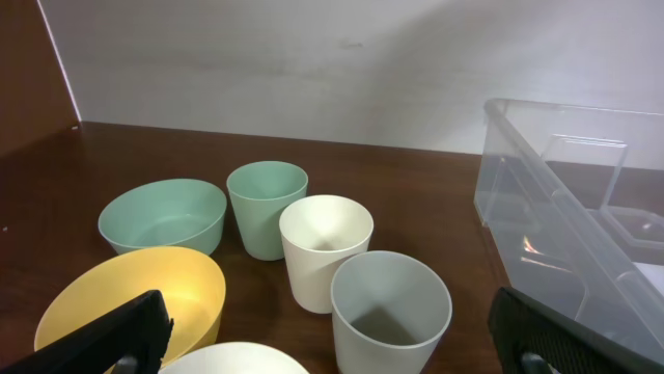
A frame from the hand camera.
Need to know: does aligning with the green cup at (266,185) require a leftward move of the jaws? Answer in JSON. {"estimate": true}
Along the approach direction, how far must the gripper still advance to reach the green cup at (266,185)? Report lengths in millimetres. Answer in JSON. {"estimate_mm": 264}
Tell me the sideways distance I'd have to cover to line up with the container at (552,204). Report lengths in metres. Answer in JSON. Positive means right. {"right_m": 0.148}
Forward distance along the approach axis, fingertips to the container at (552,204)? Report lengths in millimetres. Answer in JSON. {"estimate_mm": 127}
